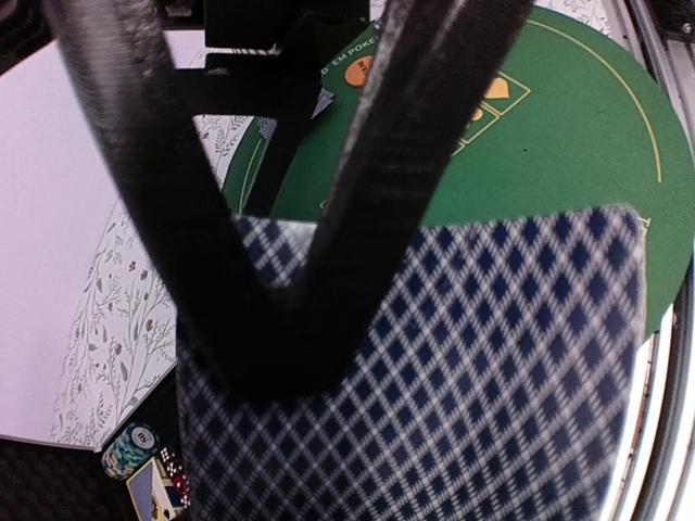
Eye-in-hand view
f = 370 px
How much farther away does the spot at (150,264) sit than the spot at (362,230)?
Roughly 39.8 cm.
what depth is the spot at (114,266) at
Roughly 48.4 cm.
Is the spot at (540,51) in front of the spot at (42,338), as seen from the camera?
Yes.
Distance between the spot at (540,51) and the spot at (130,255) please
Roughly 57.2 cm.
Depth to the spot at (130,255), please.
Roughly 47.1 cm.
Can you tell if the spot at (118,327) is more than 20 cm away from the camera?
Yes.
